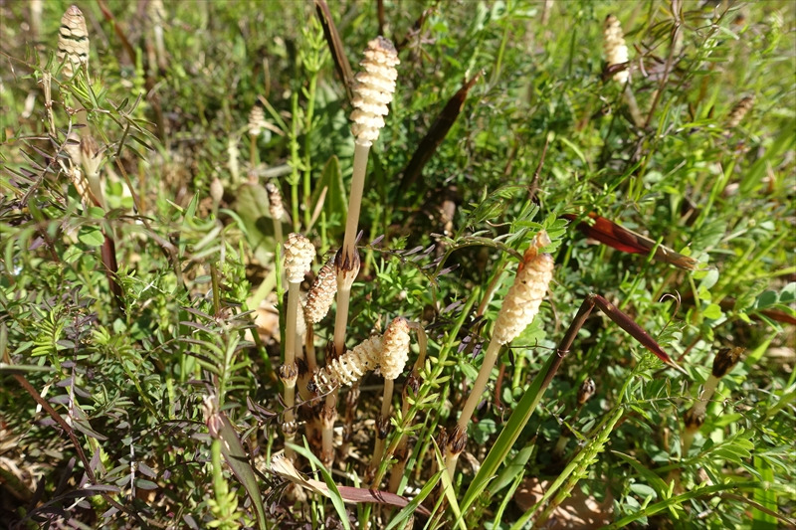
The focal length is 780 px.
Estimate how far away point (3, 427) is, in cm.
27.0
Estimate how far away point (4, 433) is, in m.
0.272
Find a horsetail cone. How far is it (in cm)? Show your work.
Pixel: (525, 292)
Edges: (502, 343), (548, 237)
Apparent size = √((548 - 502)² + (343 - 237)²) = 116 px
Real size ≈ 3.1 cm
Distance from the camera = focal length × real size / apparent size = 780 × 3.1 / 116 = 20.8 cm
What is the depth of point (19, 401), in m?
0.279
